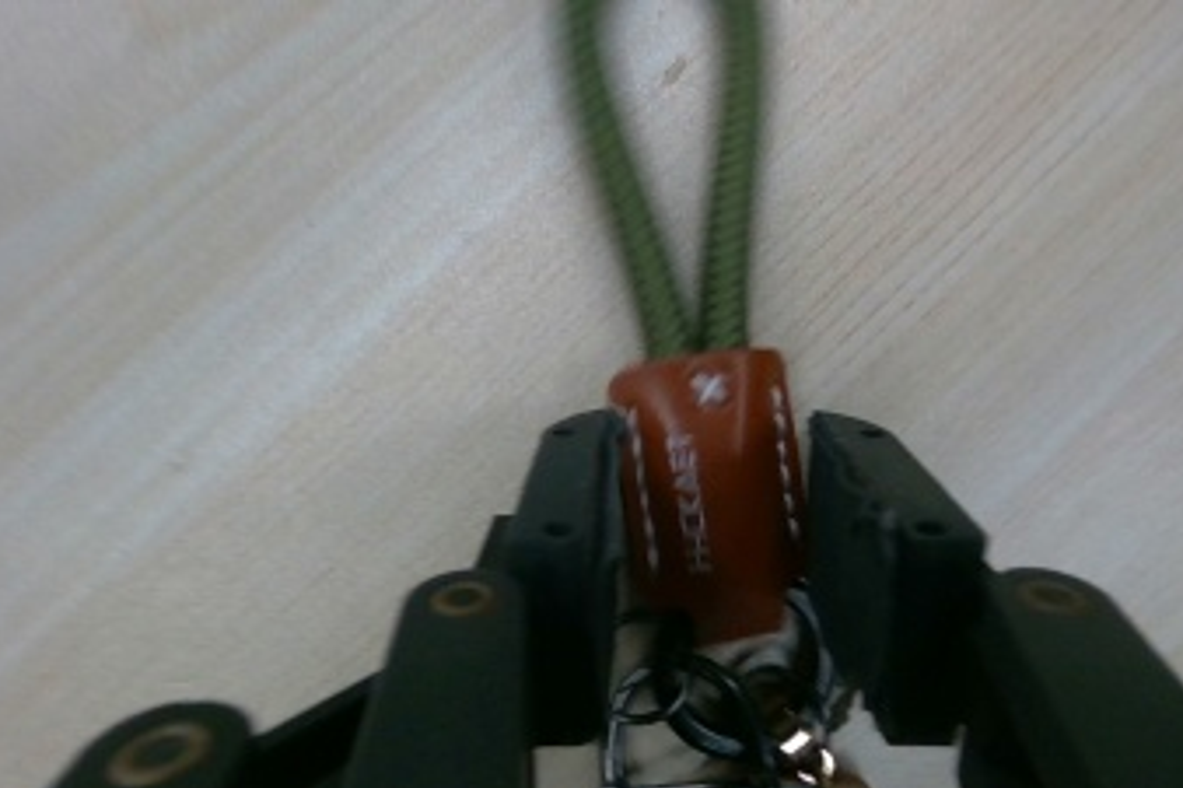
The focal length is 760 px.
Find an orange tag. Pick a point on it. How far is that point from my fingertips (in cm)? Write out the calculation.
Where the fingertips would meet: at (716, 471), depth ≈ 11.4 cm
Orange tag: at (708, 474), depth ≈ 9.4 cm
Ahead = object depth - fingertip depth = 9.4 - 11.4 = -2.0 cm
Right of the fingertips ≈ -0.2 cm
Down from the fingertips ≈ -0.1 cm
Distance = √(ahead² + right² + down²) = √((-2.0)² + (-0.2)² + (-0.1)²) = 2.0 cm
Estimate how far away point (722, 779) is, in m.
0.110
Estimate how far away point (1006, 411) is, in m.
0.115
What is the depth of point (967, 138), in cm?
11.2
